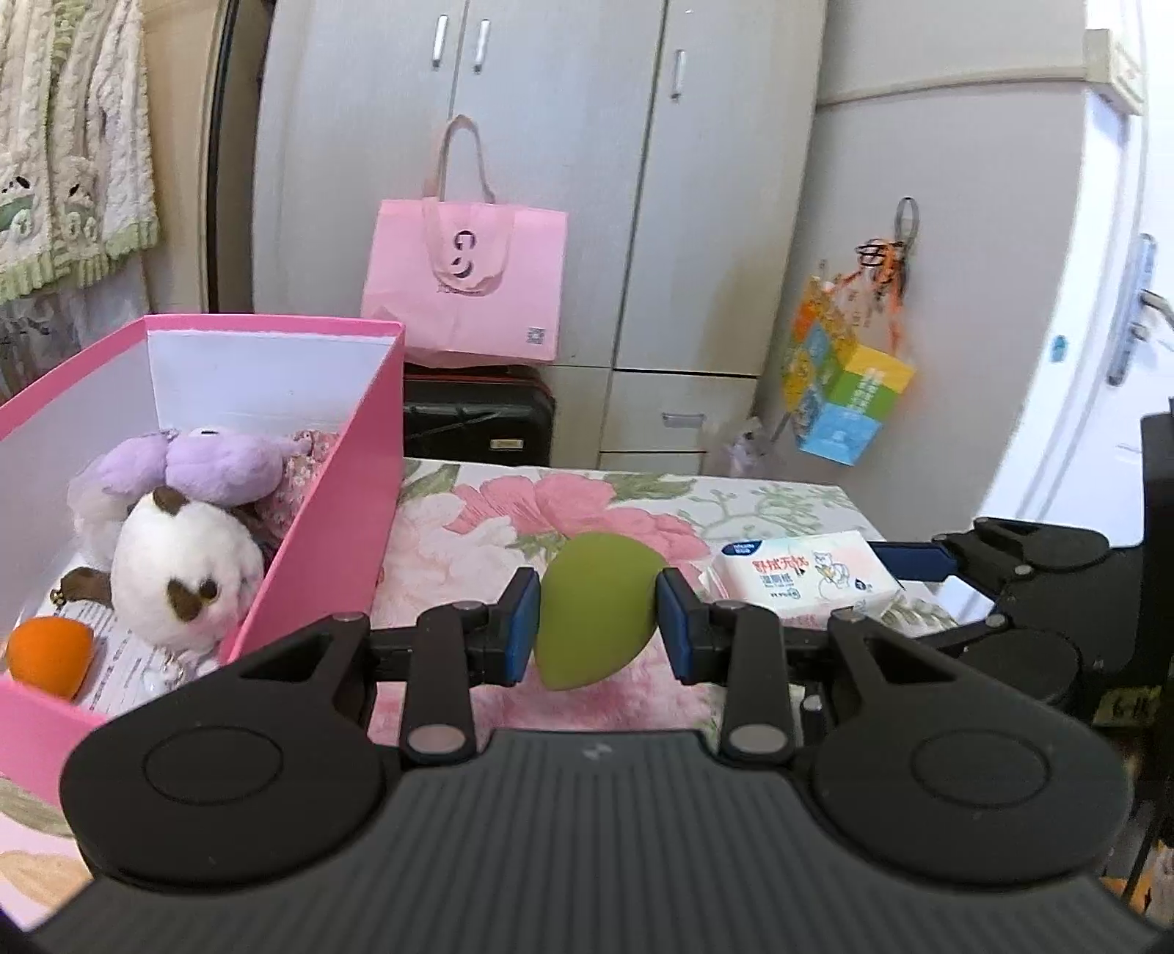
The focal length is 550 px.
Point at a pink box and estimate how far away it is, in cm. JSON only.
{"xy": [275, 376], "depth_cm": 31.5}
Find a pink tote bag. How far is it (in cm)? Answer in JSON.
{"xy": [470, 276], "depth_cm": 81.9}
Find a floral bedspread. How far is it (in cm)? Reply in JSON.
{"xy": [470, 525], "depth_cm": 33.3}
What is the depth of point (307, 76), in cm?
67.6
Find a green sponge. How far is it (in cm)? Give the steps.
Location: (601, 581)
Endpoints: (585, 685), (610, 533)
Size in pixels = sqrt((610 - 585)**2 + (685 - 533)**2) = 154 px
Real size ~ 4.7 cm
Depth = focal length * real size / size in pixels = 550 * 4.7 / 154 = 16.8 cm
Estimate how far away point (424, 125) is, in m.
0.778
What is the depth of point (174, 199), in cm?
77.8
